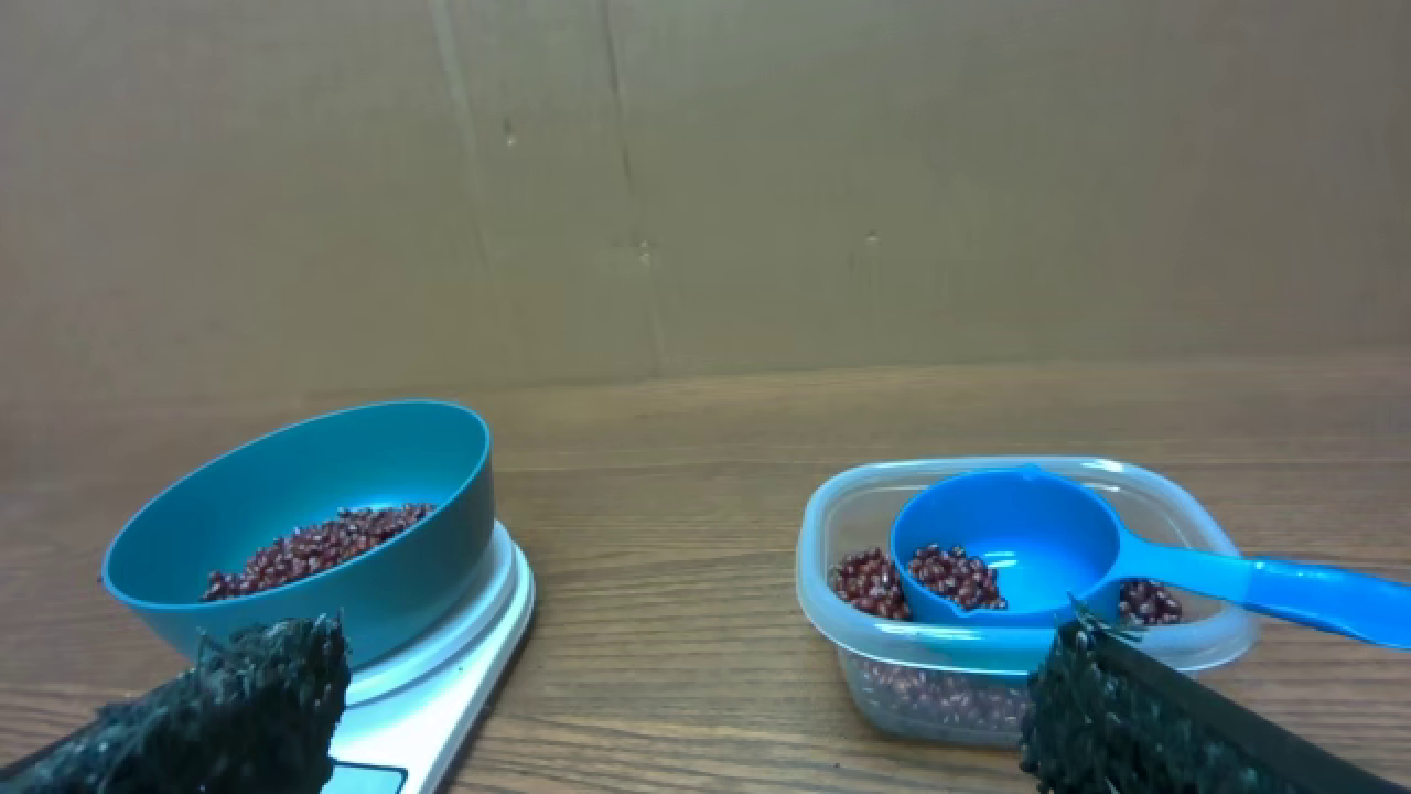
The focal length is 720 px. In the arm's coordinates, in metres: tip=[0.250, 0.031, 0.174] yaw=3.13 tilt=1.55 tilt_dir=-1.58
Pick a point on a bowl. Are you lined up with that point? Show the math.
Bowl: at (389, 453)
Spot straight below the gripper: below the picture
Offset right in the picture ≈ -0.198 m
Offset up in the picture ≈ 0.284 m
Picture right, in the arm's axes = (cos(yaw), sin(yaw)) = (cos(3.13), sin(3.13)) = (-1.000, 0.012)
Picture up, in the arm's axes = (-sin(yaw), cos(yaw)) = (-0.012, -1.000)
Move = offset right * picture right + offset up * picture up = -0.198 * (-1.000, 0.012) + 0.284 * (-0.012, -1.000) = (0.195, -0.286) m
New position = tip + move = (0.250, 0.031) + (0.195, -0.286) = (0.445, -0.255) m
Length of the move = sqrt(0.195^2 + (-0.286)^2) = 0.346 m
Lined up (within 0.02 m)? 0.346 >= 0.02, so no
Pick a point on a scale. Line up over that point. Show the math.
Scale: at (419, 695)
Spot straight below the gripper: below the picture
Offset right in the picture ≈ -0.147 m
Offset up in the picture ≈ 0.153 m
Picture right, in the arm's axes = (cos(yaw), sin(yaw)) = (cos(3.13), sin(3.13)) = (-1.000, 0.012)
Picture up, in the arm's axes = (-sin(yaw), cos(yaw)) = (-0.012, -1.000)
Move = offset right * picture right + offset up * picture up = -0.147 * (-1.000, 0.012) + 0.153 * (-0.012, -1.000) = (0.145, -0.155) m
New position = tip + move = (0.250, 0.031) + (0.145, -0.155) = (0.395, -0.124) m
Length of the move = sqrt(0.145^2 + (-0.155)^2) = 0.212 m
Already lined up (within 0.02 m)? 0.212 >= 0.02, so no
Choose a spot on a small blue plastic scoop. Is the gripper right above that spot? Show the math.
Small blue plastic scoop: at (1026, 519)
Spot straight below the gripper: below the picture
Offset right in the picture ≈ 0.128 m
Offset up in the picture ≈ 0.193 m
Picture right, in the arm's axes = (cos(yaw), sin(yaw)) = (cos(3.13), sin(3.13)) = (-1.000, 0.012)
Picture up, in the arm's axes = (-sin(yaw), cos(yaw)) = (-0.012, -1.000)
Move = offset right * picture right + offset up * picture up = 0.128 * (-1.000, 0.012) + 0.193 * (-0.012, -1.000) = (-0.130, -0.191) m
New position = tip + move = (0.250, 0.031) + (-0.130, -0.191) = (0.120, -0.160) m
Length of the move = sqrt((-0.130)^2 + (-0.191)^2) = 0.231 m
Lined up (within 0.02 m)? 0.231 >= 0.02, so no
